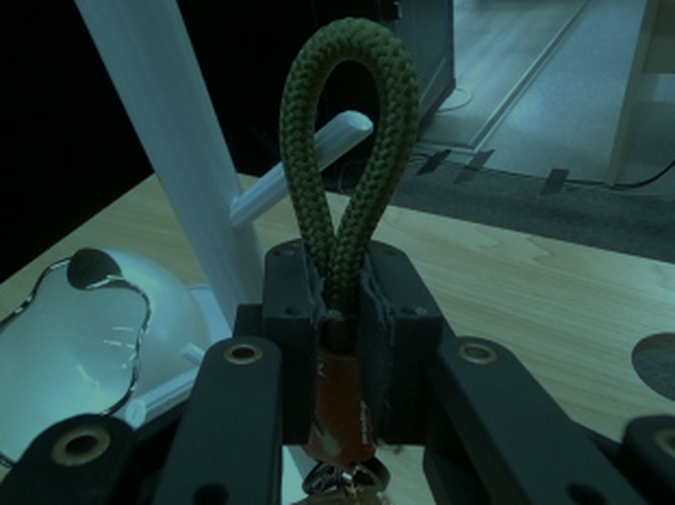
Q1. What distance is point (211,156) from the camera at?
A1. 0.12 meters

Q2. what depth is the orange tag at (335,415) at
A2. 0.10 meters

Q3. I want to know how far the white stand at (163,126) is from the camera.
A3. 0.11 meters

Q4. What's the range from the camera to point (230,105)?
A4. 1.39 meters

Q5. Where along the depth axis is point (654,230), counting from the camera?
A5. 1.31 meters

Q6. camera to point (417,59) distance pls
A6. 1.66 meters

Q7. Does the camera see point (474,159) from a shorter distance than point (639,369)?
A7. No

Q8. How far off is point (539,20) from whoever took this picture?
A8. 2.51 meters

